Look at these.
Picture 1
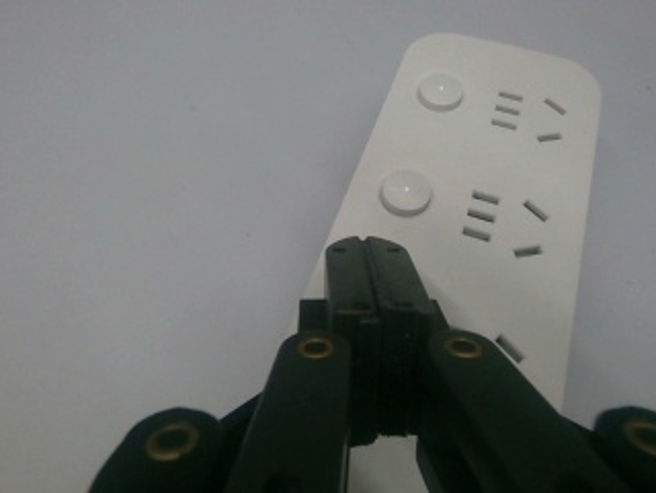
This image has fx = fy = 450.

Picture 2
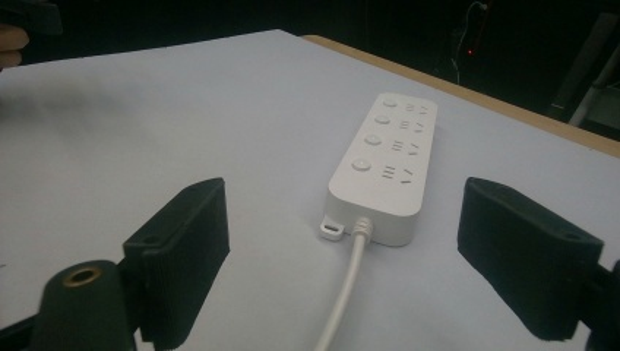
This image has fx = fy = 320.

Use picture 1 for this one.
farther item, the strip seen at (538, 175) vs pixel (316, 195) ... pixel (316, 195)
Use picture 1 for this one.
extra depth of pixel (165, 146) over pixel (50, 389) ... 4.4 centimetres
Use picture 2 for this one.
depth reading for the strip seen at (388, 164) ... 25.4 centimetres
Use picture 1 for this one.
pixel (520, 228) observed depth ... 12.6 centimetres
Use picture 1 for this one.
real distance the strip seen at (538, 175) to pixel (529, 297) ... 4.0 centimetres
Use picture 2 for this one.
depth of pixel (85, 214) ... 23.6 centimetres
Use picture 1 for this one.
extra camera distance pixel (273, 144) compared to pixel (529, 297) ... 6.4 centimetres
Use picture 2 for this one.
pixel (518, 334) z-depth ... 18.4 centimetres
